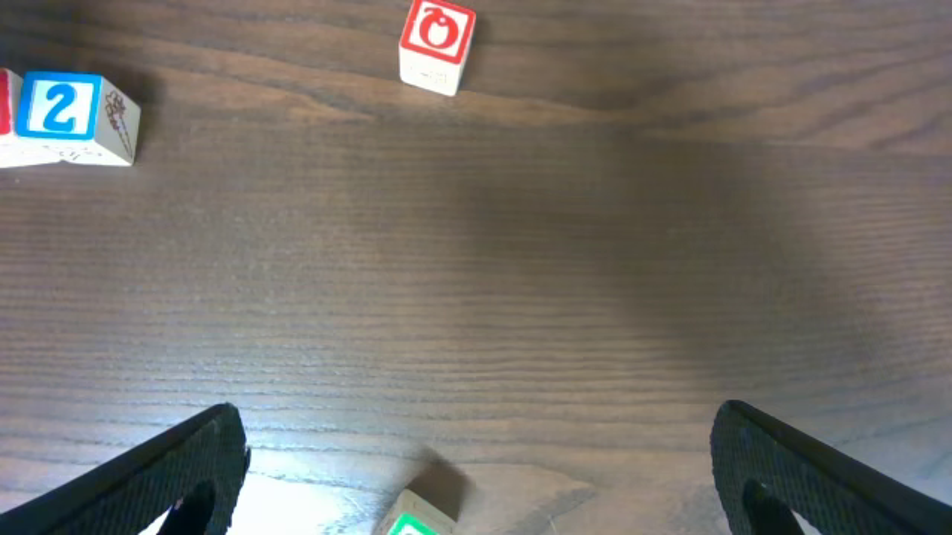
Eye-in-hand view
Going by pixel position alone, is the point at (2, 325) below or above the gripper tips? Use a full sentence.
The point at (2, 325) appears above the gripper tips in the camera image.
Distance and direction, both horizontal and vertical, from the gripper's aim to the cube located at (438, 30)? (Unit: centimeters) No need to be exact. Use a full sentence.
Aiming the tool tip at the cube located at (438, 30) without moving forward requires 2 centimeters left and 8 centimeters up.
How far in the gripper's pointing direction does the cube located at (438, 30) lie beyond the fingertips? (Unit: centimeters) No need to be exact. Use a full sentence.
To be level with the cube located at (438, 30), the gripper must still advance 17 centimeters.
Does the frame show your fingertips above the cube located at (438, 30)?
No.
